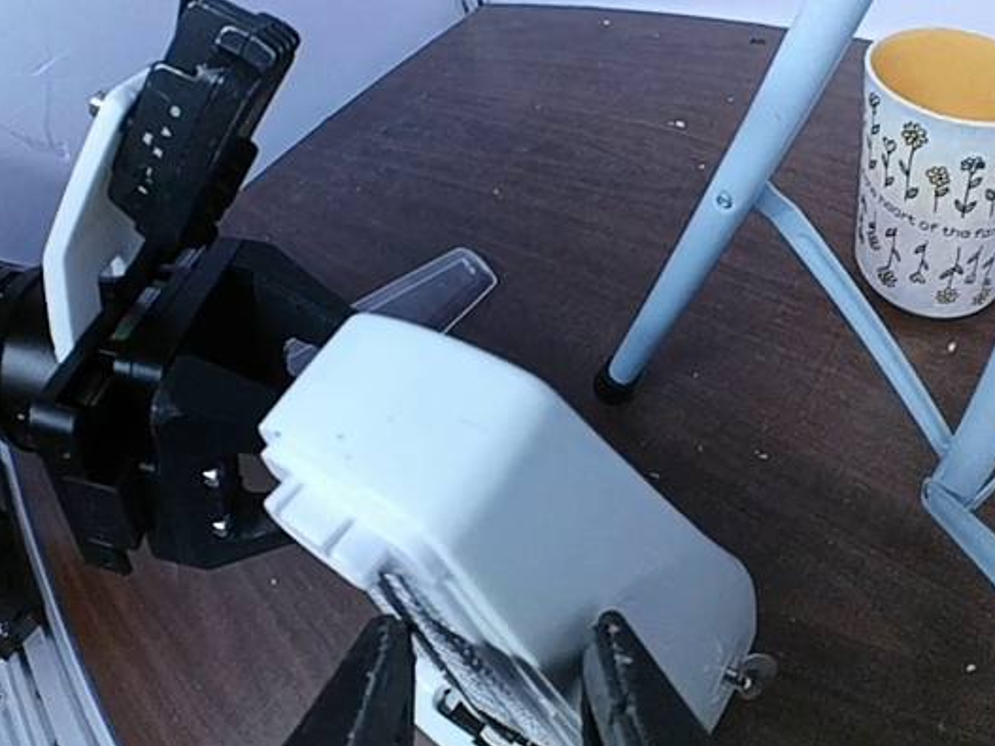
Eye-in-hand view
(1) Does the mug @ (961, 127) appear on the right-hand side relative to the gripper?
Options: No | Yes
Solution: Yes
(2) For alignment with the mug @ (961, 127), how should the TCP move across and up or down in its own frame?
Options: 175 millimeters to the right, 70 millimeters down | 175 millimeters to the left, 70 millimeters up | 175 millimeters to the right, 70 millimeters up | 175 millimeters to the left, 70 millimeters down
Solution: 175 millimeters to the right, 70 millimeters up
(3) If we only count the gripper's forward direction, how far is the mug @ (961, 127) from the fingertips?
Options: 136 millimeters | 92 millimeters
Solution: 136 millimeters
